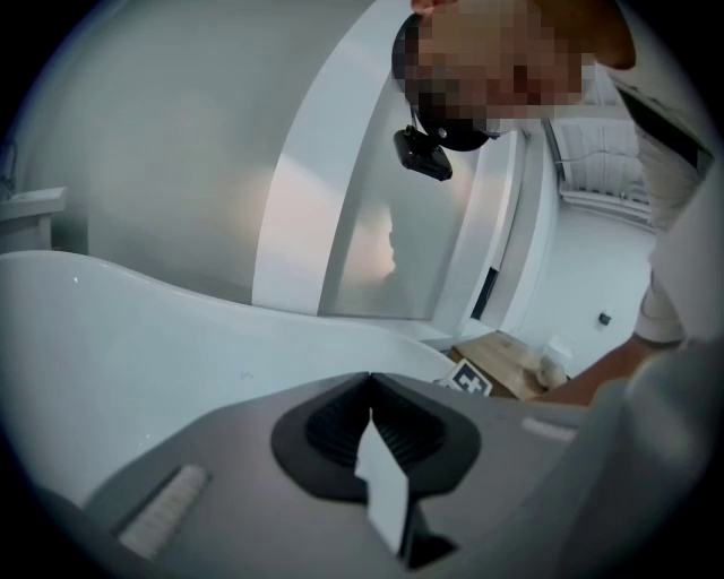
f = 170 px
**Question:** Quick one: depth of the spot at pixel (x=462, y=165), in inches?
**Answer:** 32.0 inches

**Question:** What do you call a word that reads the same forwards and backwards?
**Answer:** A word that reads the same in both directions is called a palindrome.

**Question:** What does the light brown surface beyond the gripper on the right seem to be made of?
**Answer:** Wood, by the look of it.

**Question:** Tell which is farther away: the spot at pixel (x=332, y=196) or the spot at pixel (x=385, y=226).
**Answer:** The spot at pixel (x=385, y=226)

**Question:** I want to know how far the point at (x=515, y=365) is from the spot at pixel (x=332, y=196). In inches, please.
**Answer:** 35.8 inches

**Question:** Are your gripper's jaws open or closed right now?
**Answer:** They look closed or nearly closed, with the tips together around a thin white piece.

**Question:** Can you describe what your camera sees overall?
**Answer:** I see a bright room with a large, smooth white tub on the left and frosted panels with white frames behind it. A person with a pixelated face, wearing a head strap with a small black device attached, leans in from the upper right. At the bottom is my grey and black gripper, and past it on the right are a light brown wooden-looking surface and a black and white square marker.

